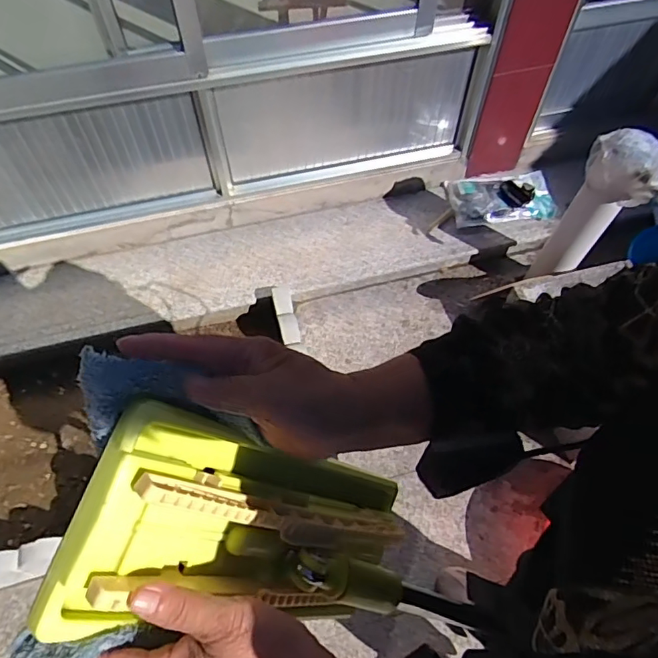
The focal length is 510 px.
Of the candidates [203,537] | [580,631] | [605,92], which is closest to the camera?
[580,631]

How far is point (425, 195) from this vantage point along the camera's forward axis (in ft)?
5.518

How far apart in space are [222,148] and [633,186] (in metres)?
1.034

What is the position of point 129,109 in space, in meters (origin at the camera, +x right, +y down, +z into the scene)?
(-0.493, -0.541, 1.258)

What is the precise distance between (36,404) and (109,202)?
0.605 m

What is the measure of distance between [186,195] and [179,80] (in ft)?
1.180

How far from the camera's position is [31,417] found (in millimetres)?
1395

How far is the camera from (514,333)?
35.1 centimetres

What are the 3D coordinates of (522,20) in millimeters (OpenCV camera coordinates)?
(504, -802, 1331)

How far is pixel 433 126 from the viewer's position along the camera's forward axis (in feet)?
5.795

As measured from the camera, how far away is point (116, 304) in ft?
4.727

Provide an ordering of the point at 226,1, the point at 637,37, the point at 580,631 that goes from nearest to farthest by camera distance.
the point at 580,631 < the point at 637,37 < the point at 226,1

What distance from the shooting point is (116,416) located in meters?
0.305

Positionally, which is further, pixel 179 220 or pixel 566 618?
pixel 179 220

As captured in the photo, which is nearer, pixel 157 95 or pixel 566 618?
pixel 566 618

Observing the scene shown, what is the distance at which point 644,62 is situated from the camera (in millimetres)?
1554

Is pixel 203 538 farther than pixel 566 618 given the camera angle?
Yes

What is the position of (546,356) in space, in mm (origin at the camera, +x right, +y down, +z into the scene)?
(146, 18, 341)

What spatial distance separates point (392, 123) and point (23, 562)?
5.307 feet

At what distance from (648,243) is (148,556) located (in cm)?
166.6

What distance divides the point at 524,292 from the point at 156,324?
1021 millimetres

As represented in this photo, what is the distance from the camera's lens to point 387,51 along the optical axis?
129.8 cm

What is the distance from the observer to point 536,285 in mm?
1368
